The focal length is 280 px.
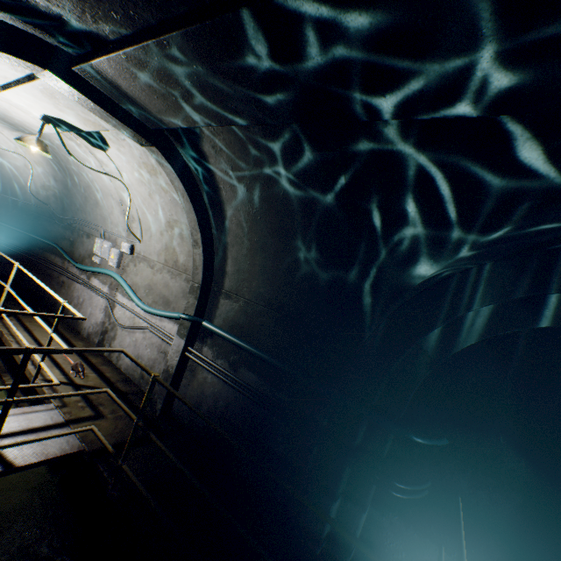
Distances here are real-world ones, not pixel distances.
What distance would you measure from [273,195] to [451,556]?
416cm

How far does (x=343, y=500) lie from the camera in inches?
124

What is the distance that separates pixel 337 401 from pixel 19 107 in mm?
6008

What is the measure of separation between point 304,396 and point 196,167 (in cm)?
324

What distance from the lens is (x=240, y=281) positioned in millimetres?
4238

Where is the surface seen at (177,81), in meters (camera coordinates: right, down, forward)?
(-0.78, -1.51, 2.13)

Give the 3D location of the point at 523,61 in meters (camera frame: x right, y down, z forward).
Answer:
(1.00, -0.90, 1.15)

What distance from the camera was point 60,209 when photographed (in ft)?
24.6

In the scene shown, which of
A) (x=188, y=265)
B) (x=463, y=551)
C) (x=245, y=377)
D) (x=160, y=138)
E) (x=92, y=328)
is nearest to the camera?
(x=463, y=551)

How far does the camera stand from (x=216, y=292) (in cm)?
455

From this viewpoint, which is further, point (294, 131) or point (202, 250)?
point (202, 250)

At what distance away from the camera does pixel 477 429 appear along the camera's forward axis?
2934 mm

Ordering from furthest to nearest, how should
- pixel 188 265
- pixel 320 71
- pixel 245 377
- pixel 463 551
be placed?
pixel 188 265 → pixel 245 377 → pixel 463 551 → pixel 320 71

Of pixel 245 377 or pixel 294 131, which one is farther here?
pixel 245 377

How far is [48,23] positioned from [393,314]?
389cm

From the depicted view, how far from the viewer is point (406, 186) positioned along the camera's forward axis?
223 cm

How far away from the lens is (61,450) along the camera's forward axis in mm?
3172

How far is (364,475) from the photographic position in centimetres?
288

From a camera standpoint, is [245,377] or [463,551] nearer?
[463,551]

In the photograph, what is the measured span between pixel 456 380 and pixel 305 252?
2.21 m

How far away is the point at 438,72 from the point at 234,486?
14.6 feet

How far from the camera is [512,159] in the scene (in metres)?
1.70

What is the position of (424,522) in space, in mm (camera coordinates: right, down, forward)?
(1533, 2577, 2982)
